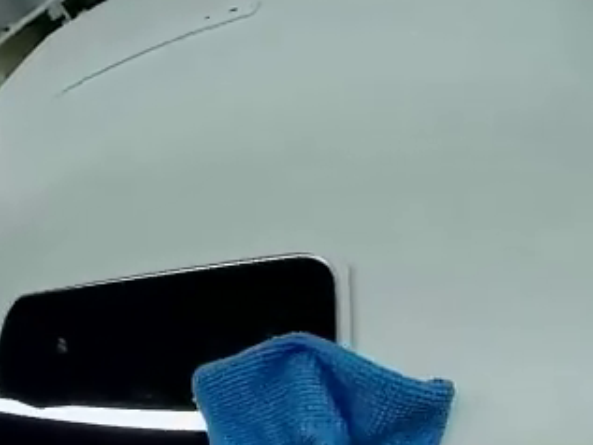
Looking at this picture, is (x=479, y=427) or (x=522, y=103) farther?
(x=522, y=103)

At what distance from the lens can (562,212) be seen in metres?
0.158

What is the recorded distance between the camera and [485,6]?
0.313m

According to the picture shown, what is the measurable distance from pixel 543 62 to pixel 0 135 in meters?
0.688

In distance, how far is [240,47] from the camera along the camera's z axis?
0.351 metres

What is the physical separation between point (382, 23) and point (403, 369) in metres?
0.299

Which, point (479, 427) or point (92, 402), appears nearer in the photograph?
point (479, 427)

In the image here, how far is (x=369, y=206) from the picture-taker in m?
0.187

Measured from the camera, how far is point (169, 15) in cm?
51.6

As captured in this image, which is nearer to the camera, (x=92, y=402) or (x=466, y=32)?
(x=92, y=402)

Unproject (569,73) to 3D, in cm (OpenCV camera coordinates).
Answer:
(19.6, -12.0, 22.5)

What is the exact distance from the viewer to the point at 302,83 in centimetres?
27.5

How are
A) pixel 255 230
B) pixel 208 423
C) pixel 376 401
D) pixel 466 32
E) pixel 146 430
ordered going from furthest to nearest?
1. pixel 466 32
2. pixel 255 230
3. pixel 146 430
4. pixel 208 423
5. pixel 376 401

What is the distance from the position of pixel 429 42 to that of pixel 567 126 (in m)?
0.132

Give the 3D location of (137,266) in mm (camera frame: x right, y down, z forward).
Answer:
(-88, 22, 205)

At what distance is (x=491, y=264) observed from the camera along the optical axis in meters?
0.152

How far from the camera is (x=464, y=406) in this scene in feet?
0.394

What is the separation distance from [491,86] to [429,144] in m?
0.077

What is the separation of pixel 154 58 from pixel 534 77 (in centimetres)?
38.1

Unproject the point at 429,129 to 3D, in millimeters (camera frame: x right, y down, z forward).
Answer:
(74, -55, 212)

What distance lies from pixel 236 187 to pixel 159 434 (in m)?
0.137

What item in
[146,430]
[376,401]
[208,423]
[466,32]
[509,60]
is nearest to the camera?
[376,401]

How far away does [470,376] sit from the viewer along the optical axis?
12.6cm
